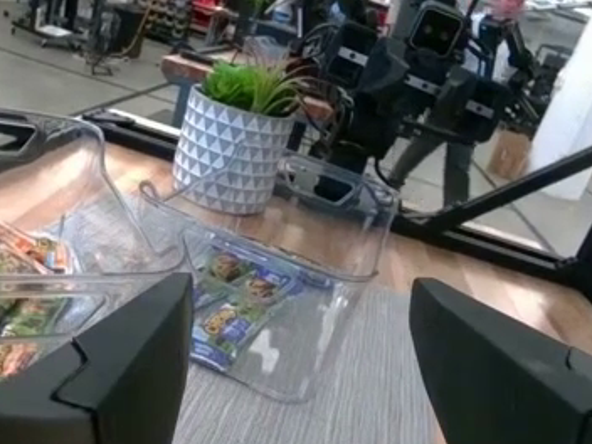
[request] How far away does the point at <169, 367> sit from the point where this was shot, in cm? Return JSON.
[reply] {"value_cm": 8.8}
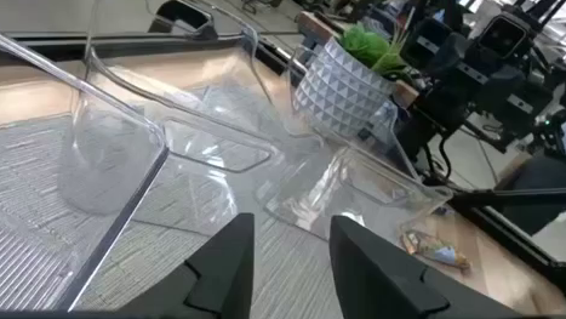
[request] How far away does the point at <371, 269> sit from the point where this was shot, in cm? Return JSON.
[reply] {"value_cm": 7.6}
